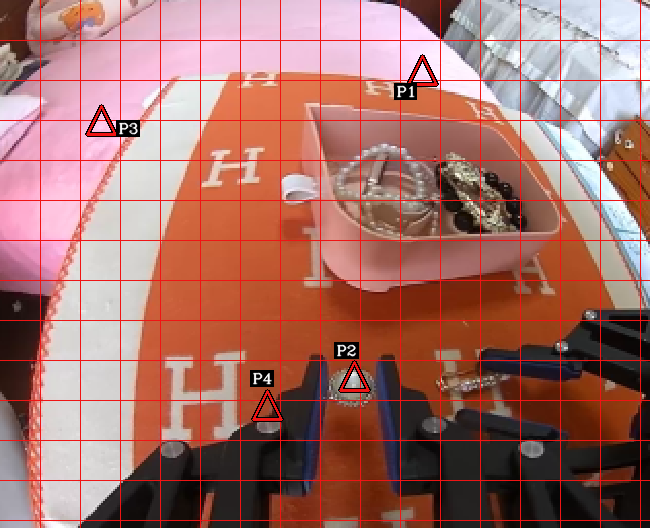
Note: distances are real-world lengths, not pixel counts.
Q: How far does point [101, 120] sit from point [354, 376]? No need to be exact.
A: It's about 680 mm.
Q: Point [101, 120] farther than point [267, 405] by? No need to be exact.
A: Depth difference is 338 mm.
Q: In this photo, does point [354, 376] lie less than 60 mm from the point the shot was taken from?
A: no
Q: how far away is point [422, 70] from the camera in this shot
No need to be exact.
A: Close to 736 mm.
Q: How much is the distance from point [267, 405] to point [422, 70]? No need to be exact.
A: Looks like 892 mm.
